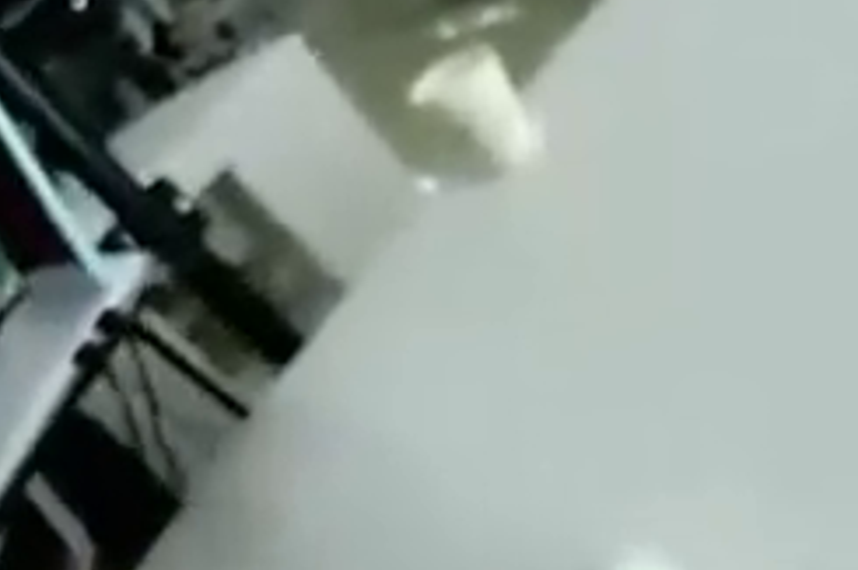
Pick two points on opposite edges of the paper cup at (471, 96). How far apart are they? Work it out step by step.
Real span: about 10.0 cm
Edge pixels: (436, 61), (530, 155)
Span in pixels = sqrt((530 - 436)^2 + (155 - 61)^2) = 133 px
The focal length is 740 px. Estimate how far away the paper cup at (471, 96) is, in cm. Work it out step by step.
Distance = focal length * real span / span in pixels = 740 * 10.0 / 133 = 55.6 cm
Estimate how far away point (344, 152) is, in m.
2.019
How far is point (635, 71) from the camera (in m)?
0.548
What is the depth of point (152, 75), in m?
4.219
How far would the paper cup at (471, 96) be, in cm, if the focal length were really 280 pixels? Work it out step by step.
Distance = focal length * real span / span in pixels = 280 * 10.0 / 133 = 21.1 cm
